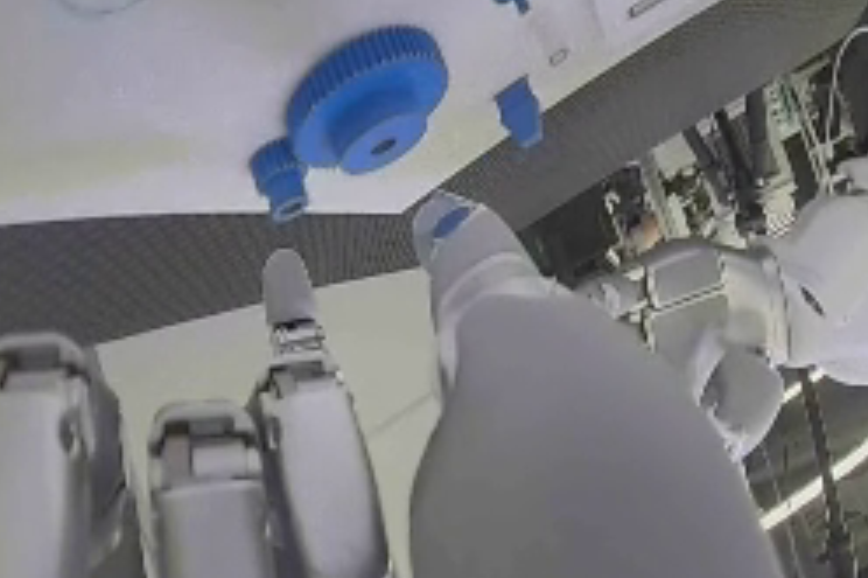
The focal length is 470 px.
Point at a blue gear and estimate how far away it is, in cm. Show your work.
Location: (362, 106)
Opposite edges: (292, 141), (442, 66)
Span in the image = √((442 - 292)² + (141 - 66)²) = 168 px
True span ≈ 5.4 cm
Depth = focal length · true span / span in the image = 470 · 5.4 / 168 = 15.1 cm
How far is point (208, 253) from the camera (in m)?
0.234
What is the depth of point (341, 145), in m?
0.152
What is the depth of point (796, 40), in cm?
32.7
